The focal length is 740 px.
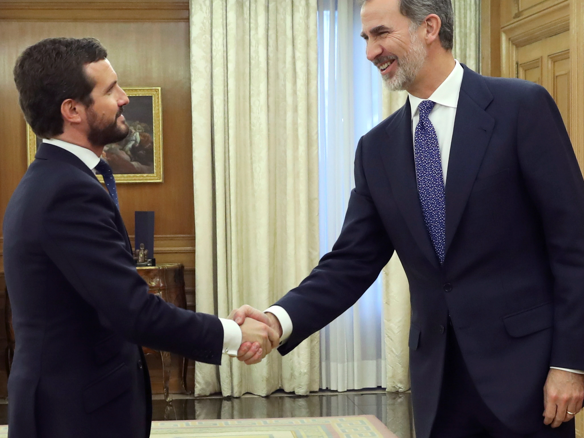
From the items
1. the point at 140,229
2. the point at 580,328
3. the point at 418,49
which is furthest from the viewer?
the point at 140,229

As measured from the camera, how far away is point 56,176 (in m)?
1.87

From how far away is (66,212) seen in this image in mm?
1832

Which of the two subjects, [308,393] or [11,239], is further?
[308,393]

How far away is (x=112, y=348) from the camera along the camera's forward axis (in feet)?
6.33

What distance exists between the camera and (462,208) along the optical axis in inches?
71.5

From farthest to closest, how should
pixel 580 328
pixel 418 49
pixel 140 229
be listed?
1. pixel 140 229
2. pixel 418 49
3. pixel 580 328

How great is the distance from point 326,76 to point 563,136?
432 centimetres

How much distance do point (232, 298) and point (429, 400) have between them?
3984 mm

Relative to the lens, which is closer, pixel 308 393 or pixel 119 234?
pixel 119 234

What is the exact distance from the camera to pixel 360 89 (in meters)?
6.07

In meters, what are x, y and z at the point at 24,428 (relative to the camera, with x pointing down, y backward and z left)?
(0.51, -1.82, 0.65)

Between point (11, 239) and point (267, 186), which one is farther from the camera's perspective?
point (267, 186)

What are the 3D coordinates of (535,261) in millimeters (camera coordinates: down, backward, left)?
(106, -1831, -601)

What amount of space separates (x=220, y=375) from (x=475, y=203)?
4262mm

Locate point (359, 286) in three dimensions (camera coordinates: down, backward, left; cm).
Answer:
(22, -240, -22)

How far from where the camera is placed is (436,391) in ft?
6.11

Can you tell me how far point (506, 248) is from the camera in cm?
182

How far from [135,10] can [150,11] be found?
0.12 metres

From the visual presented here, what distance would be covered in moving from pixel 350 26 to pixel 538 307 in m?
4.57

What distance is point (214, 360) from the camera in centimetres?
213

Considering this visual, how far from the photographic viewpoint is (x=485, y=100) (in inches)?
74.7

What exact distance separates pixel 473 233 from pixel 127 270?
88 centimetres
